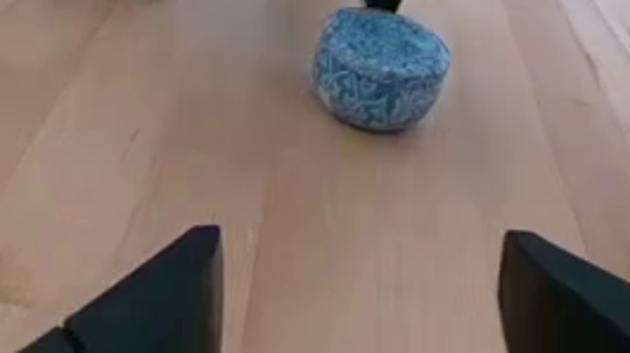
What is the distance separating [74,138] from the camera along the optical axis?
1.023 feet

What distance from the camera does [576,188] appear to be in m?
0.375

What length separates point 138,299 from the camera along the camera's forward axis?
3.21 inches

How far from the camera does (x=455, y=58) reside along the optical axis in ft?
1.477

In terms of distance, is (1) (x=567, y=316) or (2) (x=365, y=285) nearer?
(1) (x=567, y=316)

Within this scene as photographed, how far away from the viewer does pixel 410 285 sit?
29.7 centimetres

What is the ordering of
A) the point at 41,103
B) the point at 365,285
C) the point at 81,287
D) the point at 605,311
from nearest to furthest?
1. the point at 605,311
2. the point at 81,287
3. the point at 365,285
4. the point at 41,103

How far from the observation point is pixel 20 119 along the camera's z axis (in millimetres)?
312

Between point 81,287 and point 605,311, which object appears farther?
point 81,287

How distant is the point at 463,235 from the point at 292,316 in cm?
9.3

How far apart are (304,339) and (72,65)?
0.175m

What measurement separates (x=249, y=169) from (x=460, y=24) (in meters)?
0.222

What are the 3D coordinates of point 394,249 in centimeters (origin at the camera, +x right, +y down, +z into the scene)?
(3.1, 2.9, 30.9)

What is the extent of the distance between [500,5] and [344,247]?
0.293 meters

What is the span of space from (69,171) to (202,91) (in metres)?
0.084

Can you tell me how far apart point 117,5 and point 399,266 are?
210 mm

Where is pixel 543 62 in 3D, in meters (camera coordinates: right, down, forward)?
(0.141, -0.071, 0.474)

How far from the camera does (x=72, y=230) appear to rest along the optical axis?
27.3cm

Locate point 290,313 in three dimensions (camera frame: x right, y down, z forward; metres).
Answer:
(-0.009, 0.047, 0.270)

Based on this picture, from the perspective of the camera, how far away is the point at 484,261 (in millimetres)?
317

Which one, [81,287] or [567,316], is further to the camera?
[81,287]

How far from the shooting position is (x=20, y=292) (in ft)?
0.814

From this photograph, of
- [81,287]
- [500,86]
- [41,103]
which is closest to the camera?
[81,287]
